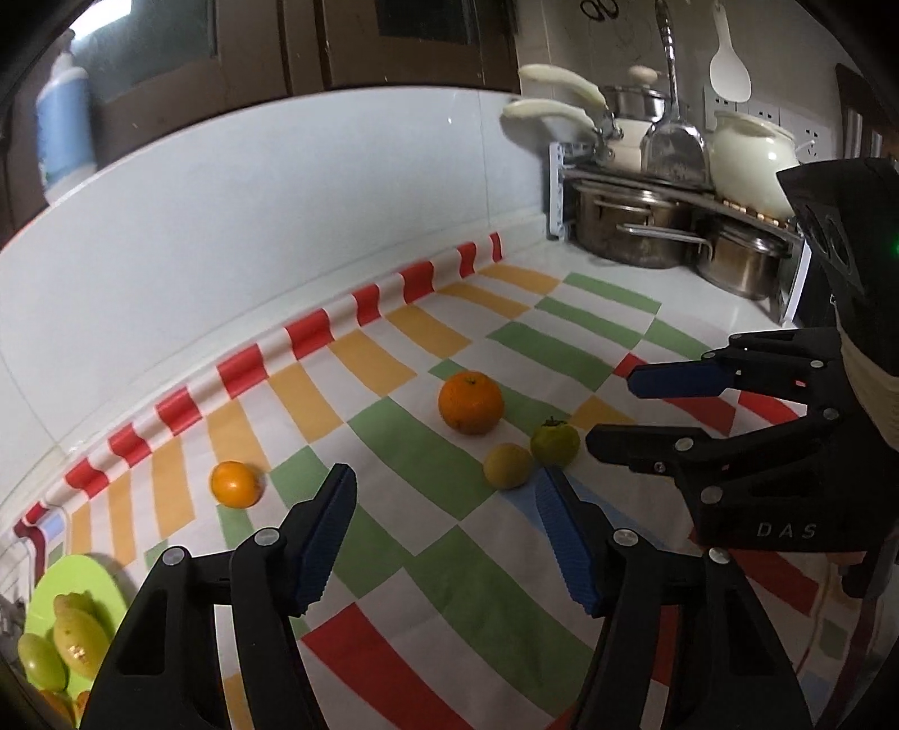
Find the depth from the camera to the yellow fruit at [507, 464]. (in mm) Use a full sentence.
From the viewpoint of this photo, the yellow fruit at [507, 464] is 179 mm away.

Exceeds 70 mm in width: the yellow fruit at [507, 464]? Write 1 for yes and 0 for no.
0

